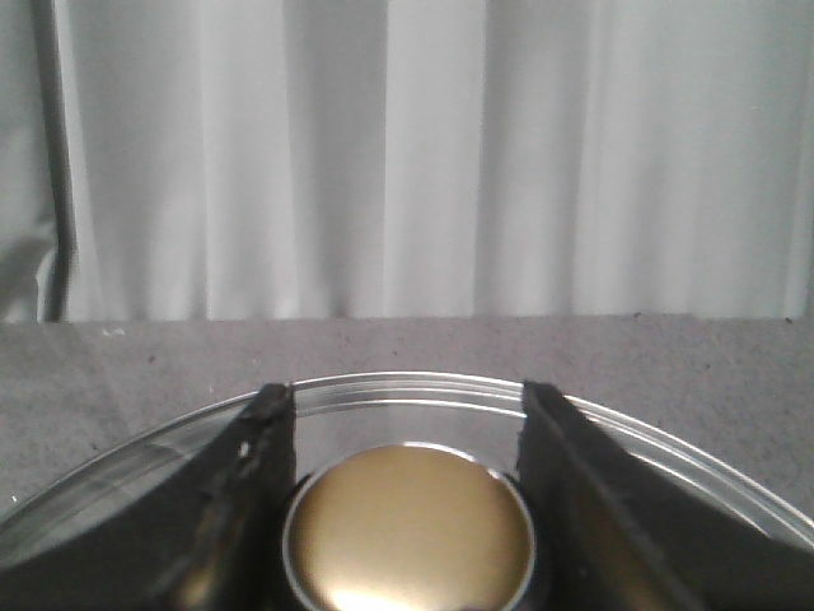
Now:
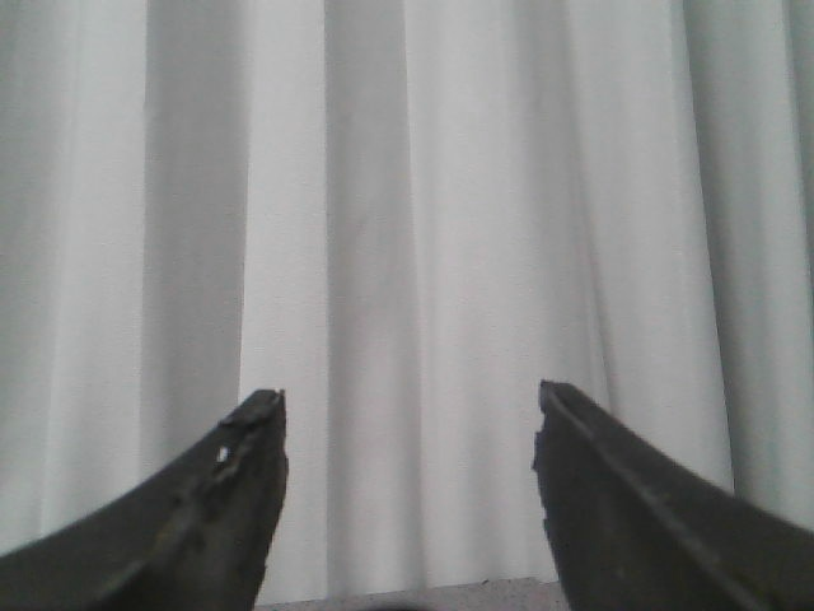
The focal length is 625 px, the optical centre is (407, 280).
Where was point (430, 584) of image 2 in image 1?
[578, 312]
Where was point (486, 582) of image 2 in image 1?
[639, 315]
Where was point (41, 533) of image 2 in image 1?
[208, 241]
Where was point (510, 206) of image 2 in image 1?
out of view
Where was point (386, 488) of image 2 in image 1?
[538, 217]
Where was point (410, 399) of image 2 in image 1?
[573, 121]
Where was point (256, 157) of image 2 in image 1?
out of view
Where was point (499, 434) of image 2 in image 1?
[676, 163]
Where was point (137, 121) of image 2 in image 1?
out of view
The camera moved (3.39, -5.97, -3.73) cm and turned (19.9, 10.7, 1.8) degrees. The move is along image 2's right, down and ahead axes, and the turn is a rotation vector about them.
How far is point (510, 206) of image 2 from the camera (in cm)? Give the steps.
In image 1: out of view, so can't triangulate
Depth by eye ~ 60.5 cm
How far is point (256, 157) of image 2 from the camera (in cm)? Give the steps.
In image 1: out of view, so can't triangulate
Depth by eye ~ 60.6 cm
